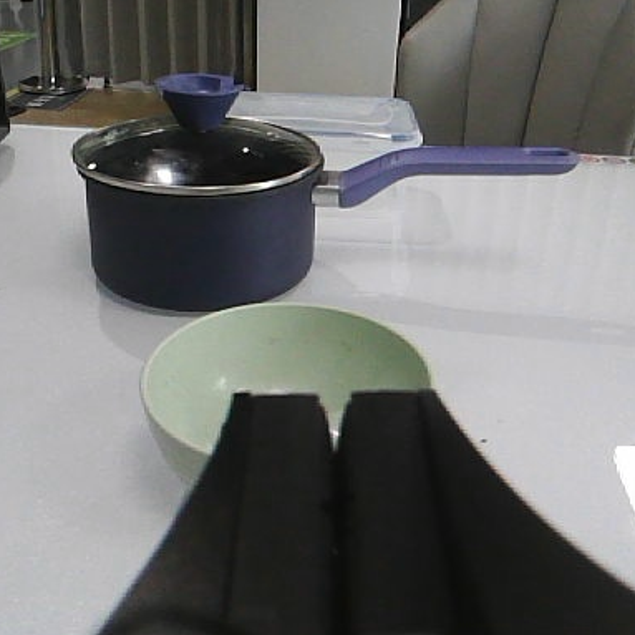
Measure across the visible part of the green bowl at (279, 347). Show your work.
True size: about 13.1 cm
Edges: (148, 413), (400, 336)
Size in pixels = sqrt((400 - 148)^2 + (413 - 336)^2) = 264 px
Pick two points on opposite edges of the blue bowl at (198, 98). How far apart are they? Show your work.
True size: about 4.1 cm
Edges: (198, 73), (198, 131)
Size in pixels = 131 - 73 = 58 px
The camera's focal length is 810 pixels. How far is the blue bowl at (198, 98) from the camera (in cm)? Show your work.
Distance = focal length * true size / size in pixels = 810 * 4.1 / 58 = 57.3 cm
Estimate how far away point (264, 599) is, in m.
0.076
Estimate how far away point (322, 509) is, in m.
0.090
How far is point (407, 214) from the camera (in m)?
0.727
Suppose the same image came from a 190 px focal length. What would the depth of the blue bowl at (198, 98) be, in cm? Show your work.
Distance = focal length * true size / size in pixels = 190 * 4.1 / 58 = 13.4 cm
